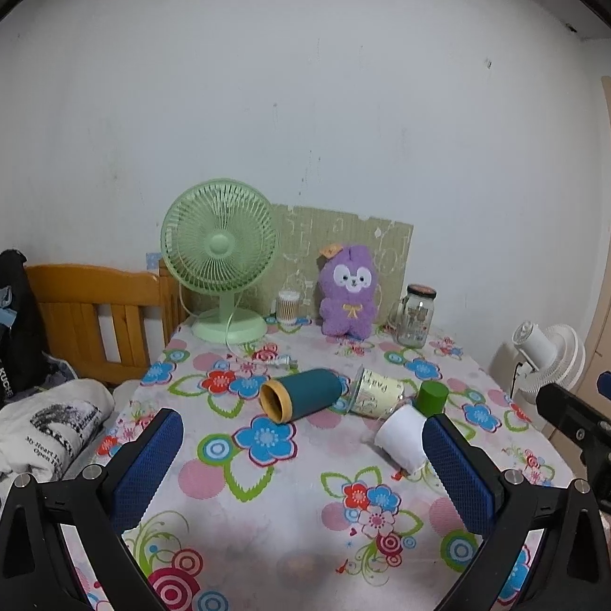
<question>If the green desk fan is towed to the right on screen, is it being pulled toward the purple plush?</question>
<answer>yes</answer>
<question>Does moving the green desk fan a short way to the left in the image take it farther from the purple plush?</question>
<answer>yes</answer>
